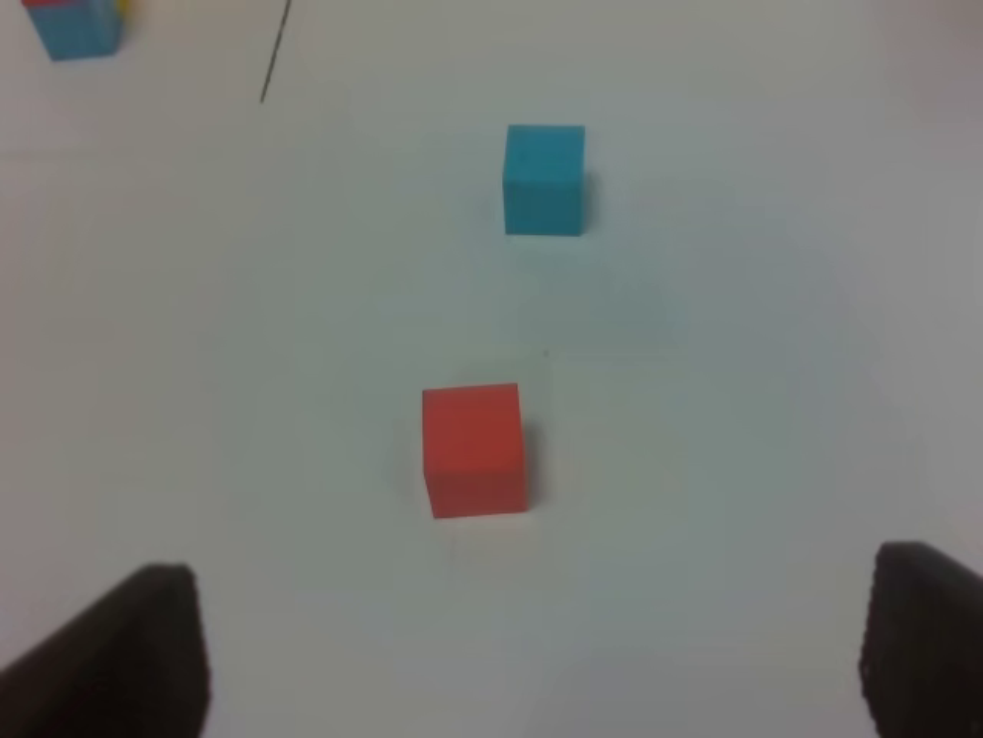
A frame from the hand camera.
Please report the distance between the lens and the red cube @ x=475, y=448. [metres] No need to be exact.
Somewhere near 0.36 metres.

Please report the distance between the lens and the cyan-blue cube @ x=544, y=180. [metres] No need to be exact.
Somewhere near 0.46 metres.

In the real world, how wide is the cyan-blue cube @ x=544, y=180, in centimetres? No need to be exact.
4 centimetres, roughly.

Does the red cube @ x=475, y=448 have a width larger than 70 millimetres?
no

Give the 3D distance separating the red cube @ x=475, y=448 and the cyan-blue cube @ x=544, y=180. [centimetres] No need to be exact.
16 centimetres

